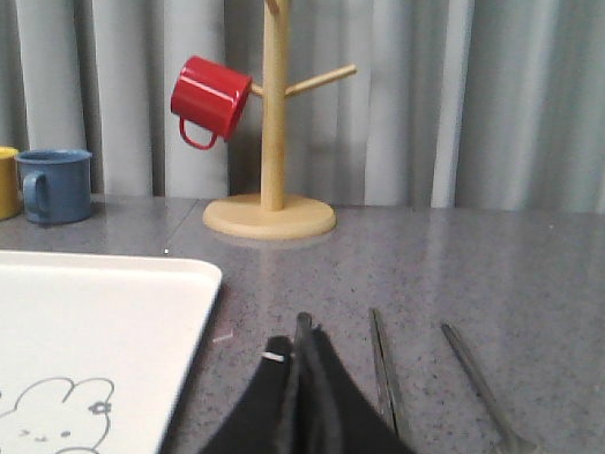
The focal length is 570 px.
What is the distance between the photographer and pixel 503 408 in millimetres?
314

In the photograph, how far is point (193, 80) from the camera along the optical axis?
573 mm

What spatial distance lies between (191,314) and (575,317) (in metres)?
0.28

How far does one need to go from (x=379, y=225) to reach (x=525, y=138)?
0.22 metres

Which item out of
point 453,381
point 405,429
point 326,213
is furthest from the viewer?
point 326,213

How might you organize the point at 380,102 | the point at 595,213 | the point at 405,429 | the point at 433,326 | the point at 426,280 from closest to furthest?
the point at 405,429, the point at 433,326, the point at 426,280, the point at 380,102, the point at 595,213

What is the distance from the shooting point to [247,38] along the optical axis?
27.09 inches

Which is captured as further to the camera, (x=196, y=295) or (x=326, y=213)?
(x=326, y=213)

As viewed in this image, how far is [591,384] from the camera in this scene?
34.2cm

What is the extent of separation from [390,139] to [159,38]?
0.31 metres

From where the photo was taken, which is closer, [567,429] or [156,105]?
[567,429]

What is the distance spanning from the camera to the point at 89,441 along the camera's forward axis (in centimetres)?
26.9

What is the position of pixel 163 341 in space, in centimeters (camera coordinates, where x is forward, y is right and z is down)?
(36.2, -8.9, 7.3)

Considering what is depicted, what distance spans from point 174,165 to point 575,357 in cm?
50.5

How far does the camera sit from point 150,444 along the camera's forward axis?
0.26 m

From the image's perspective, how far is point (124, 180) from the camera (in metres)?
0.71

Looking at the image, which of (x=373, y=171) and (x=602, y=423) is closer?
(x=602, y=423)

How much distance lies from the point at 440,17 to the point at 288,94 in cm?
21.7

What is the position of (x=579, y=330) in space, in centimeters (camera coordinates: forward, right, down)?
(40.8, 19.4, 7.3)

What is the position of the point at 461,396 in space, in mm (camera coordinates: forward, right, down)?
(323, 89, 95)

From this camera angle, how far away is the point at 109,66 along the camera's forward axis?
2.219ft

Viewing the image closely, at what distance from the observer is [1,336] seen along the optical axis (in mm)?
359
